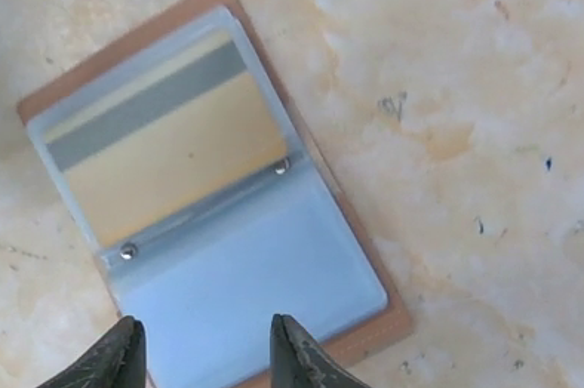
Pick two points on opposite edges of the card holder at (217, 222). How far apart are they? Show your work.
True size ≈ 10.0 cm
Edges: (99, 266), (317, 154)
Size in the image = √((317 - 99)² + (266 - 154)²) = 245 px
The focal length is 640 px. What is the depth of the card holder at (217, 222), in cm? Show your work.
Distance from the camera = focal length × true size / size in the image = 640 × 10.0 / 245 = 26.1 cm
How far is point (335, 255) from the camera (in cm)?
24.4
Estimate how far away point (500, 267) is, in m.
0.243
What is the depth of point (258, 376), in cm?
25.2
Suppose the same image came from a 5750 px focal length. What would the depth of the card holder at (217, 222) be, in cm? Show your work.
Distance from the camera = focal length × true size / size in the image = 5750 × 10.0 / 245 = 234.7 cm
